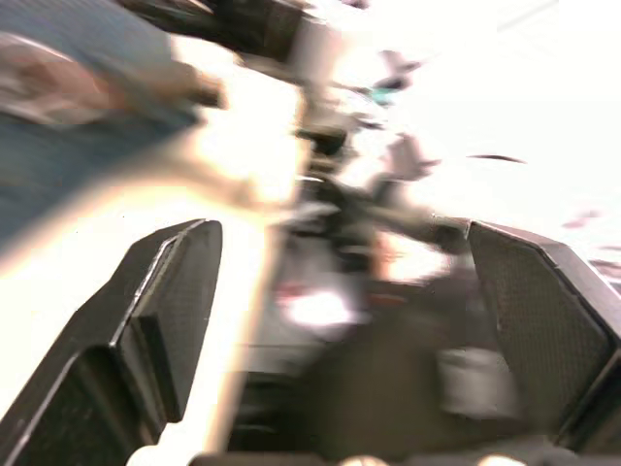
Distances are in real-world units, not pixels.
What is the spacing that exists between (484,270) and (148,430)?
0.267 ft

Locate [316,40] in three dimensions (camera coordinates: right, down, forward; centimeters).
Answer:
(0.5, -12.4, 24.7)

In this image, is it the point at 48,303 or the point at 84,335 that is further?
the point at 48,303

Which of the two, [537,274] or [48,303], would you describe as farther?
[48,303]

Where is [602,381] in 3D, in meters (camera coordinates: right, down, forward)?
(0.047, 0.024, 0.060)

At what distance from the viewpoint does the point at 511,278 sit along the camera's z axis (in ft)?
0.264

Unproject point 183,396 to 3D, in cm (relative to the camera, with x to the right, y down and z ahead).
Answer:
(-2.4, 3.1, 7.2)

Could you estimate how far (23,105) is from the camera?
0.687 feet

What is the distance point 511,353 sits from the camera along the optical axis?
0.081 metres

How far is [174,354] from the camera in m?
0.067

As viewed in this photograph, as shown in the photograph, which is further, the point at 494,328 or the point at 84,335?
the point at 494,328

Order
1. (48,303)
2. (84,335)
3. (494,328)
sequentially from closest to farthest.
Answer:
1. (84,335)
2. (494,328)
3. (48,303)

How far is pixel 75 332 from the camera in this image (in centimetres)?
5.7

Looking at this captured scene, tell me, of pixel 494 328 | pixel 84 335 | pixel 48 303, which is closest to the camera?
pixel 84 335

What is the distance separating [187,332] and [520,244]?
2.74 inches

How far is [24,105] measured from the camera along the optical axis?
210 mm

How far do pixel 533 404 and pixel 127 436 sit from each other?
0.075 metres

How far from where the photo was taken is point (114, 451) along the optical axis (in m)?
0.060

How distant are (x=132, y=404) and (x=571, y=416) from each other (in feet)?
0.237

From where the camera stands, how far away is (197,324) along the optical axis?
0.268 feet

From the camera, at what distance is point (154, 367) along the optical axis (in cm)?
6.4
